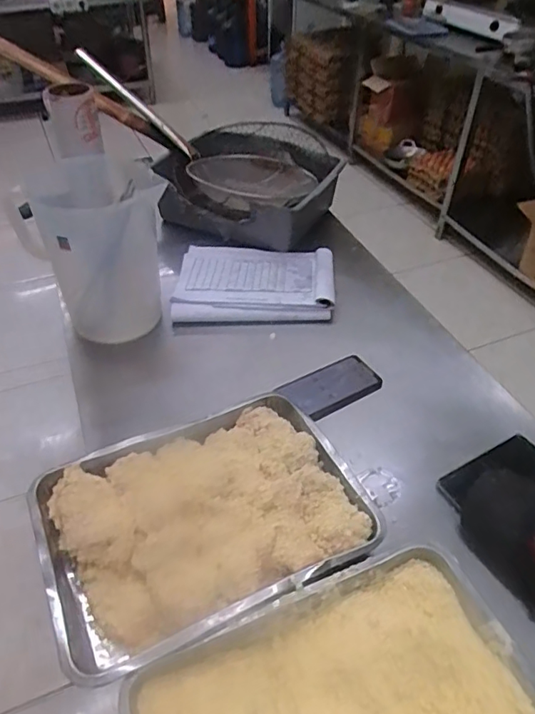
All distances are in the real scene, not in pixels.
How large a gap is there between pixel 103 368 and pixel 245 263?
0.38 meters

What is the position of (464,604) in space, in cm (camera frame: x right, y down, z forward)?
(21.7, 27.2, 59.1)

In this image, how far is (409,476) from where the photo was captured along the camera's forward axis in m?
0.77

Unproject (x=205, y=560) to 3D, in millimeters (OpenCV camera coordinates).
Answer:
(-73, 238, 627)

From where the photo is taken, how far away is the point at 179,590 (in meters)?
0.61

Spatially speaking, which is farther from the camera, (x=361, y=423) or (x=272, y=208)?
(x=272, y=208)

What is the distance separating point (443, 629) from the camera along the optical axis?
0.58 metres

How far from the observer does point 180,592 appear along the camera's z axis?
60.6 cm

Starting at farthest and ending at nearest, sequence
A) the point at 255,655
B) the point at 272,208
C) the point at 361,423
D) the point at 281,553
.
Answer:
the point at 272,208
the point at 361,423
the point at 281,553
the point at 255,655

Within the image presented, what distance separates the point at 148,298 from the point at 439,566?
64.7 centimetres

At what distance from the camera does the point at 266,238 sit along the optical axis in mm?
1229

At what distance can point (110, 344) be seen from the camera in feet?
3.21

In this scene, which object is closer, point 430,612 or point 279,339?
point 430,612

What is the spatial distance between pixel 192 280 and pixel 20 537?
1.13m

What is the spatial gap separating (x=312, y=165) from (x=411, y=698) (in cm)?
115.4

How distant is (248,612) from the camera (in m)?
0.57

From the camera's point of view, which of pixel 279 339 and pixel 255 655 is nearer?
pixel 255 655

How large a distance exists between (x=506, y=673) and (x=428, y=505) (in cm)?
22.3

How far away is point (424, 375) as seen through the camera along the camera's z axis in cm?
94.6

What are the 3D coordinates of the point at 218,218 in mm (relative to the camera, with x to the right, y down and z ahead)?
(-110, -311, 1203)

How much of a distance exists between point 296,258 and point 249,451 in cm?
54.4

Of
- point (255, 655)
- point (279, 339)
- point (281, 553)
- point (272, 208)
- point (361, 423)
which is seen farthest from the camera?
point (272, 208)

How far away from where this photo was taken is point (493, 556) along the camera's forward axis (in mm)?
657
